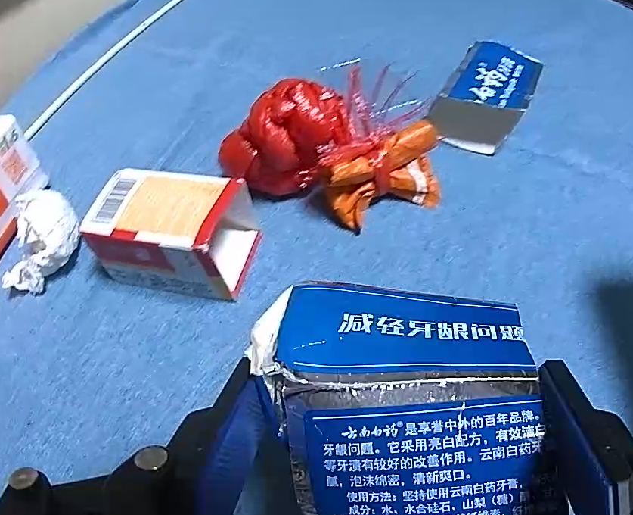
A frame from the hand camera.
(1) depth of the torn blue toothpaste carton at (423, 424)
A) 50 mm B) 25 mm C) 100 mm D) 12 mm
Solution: C
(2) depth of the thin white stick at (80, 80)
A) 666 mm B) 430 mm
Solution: B
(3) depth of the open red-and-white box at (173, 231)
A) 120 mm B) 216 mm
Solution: B
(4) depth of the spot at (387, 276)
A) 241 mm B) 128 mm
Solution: A
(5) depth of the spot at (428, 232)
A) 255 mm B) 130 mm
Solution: A
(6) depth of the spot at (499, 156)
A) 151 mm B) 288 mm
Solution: B
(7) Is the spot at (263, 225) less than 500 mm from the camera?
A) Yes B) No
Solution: A
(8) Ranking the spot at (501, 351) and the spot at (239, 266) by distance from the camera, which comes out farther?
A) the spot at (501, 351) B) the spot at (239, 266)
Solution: B
